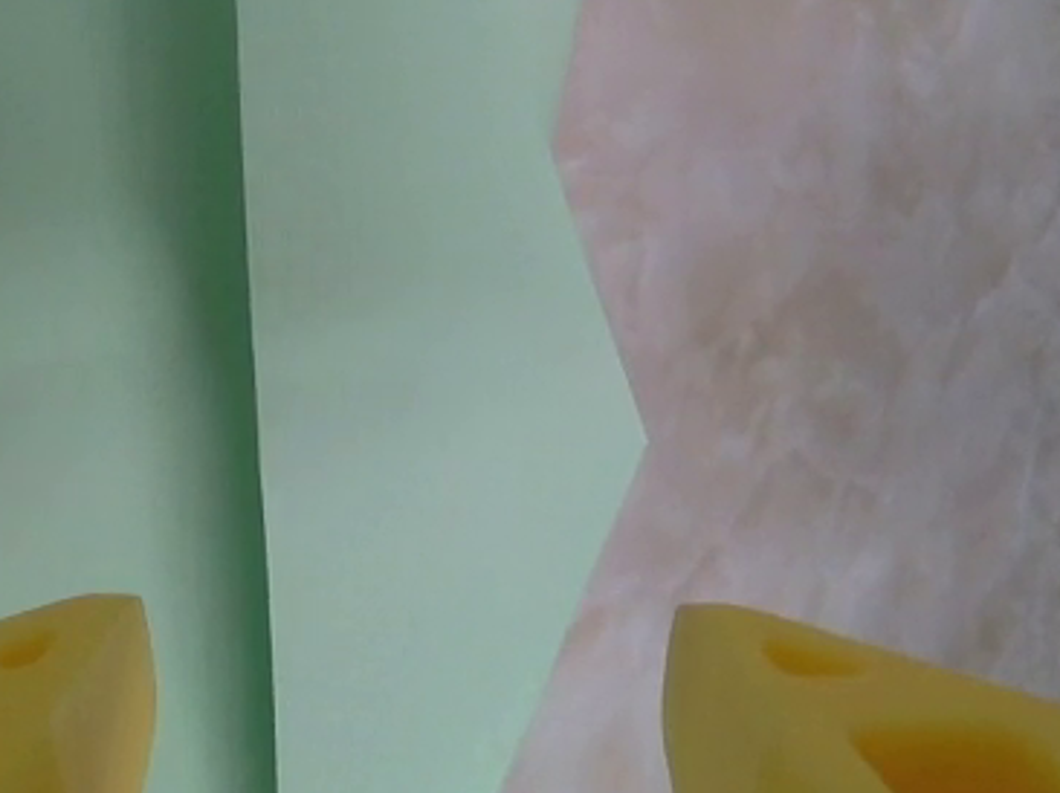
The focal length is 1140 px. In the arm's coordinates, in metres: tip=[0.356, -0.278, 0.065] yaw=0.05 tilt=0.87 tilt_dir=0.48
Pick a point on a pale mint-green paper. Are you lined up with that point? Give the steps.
Pale mint-green paper: pixel (4, 423)
Going straight down, the gripper lands at: (112, 517)
Error right in the picture: about -0.011 m
Error up in the picture: about 0.014 m
Picture right, in the arm's axes = (cos(yaw), sin(yaw)) = (cos(0.05), sin(0.05)) = (0.999, 0.050)
Picture up, in the arm's axes = (-sin(yaw), cos(yaw)) = (-0.050, 0.999)
Move = error right * picture right + error up * picture up = -0.011 * (0.999, 0.050) + 0.014 * (-0.050, 0.999) = (-0.012, 0.013) m
Target = tip + move = (0.356, -0.278) + (-0.012, 0.013) = (0.344, -0.265) m
Distance to move = sqrt((-0.012)^2 + 0.013^2) = 0.018 m
Lined up (within 0.02 m)? 0.018 < 0.02, so yes
